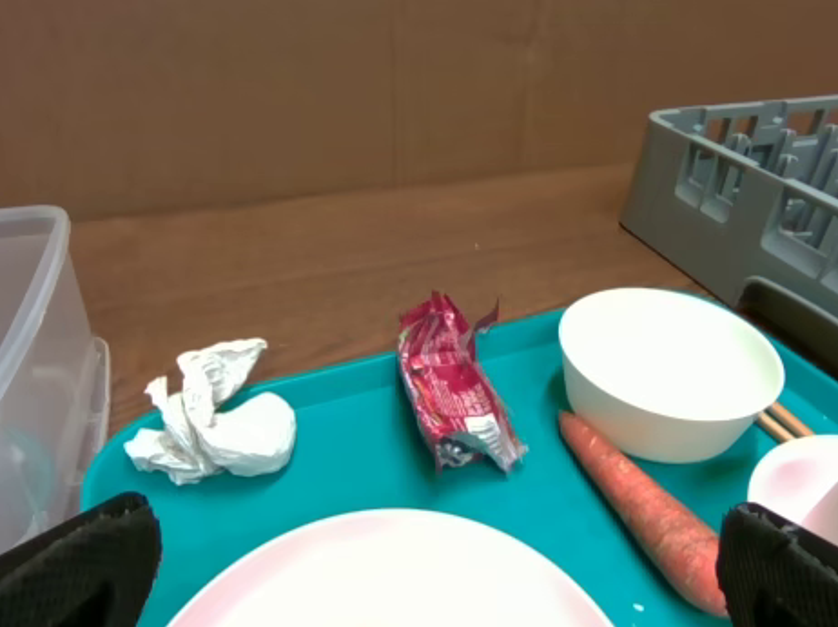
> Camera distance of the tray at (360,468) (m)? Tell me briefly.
The tray at (360,468) is at a depth of 0.311 meters.
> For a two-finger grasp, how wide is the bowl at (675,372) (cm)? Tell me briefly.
The physical width of the bowl at (675,372) comes out to 11.4 centimeters.
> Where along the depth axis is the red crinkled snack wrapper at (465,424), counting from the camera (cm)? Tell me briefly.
Along the camera's viewing axis, the red crinkled snack wrapper at (465,424) is 32.4 centimeters out.
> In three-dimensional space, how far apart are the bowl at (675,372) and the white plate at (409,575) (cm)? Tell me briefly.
The bowl at (675,372) and the white plate at (409,575) are 20.1 centimeters apart.
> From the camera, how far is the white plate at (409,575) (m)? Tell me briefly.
The estimated depth of the white plate at (409,575) from the camera is 0.250 meters.
